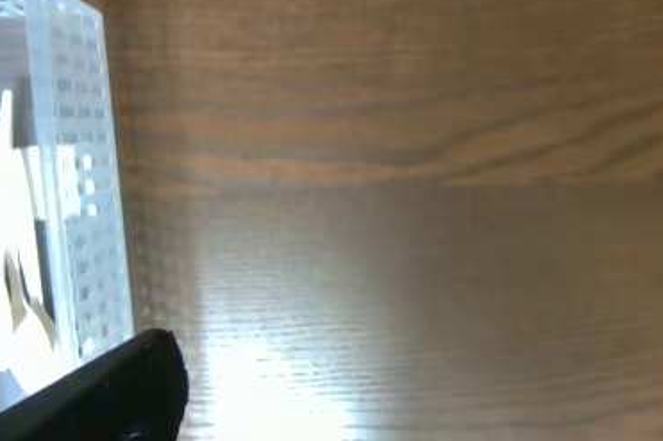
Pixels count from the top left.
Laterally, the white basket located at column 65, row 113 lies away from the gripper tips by 179 millimetres to the left.
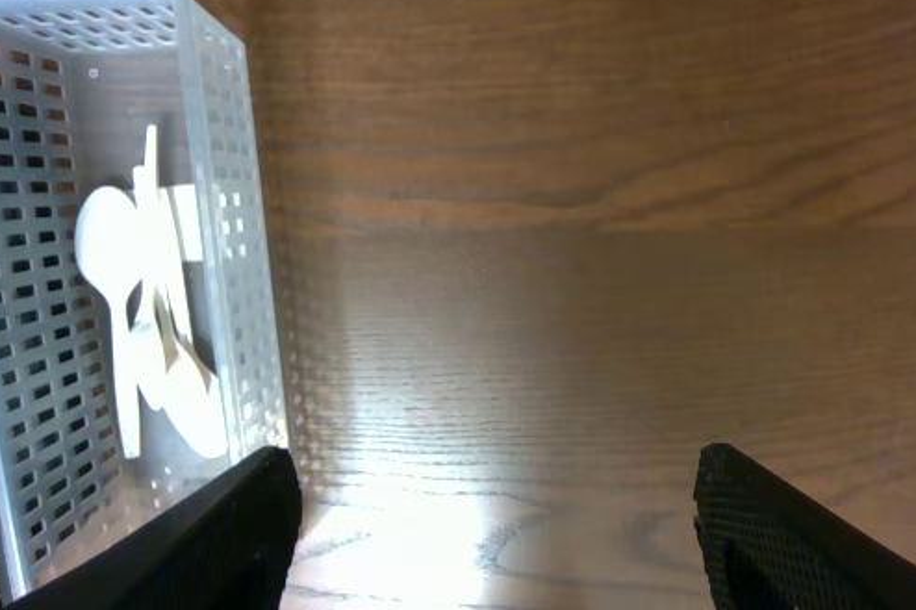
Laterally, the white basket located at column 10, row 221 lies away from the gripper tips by 242 millimetres to the left.
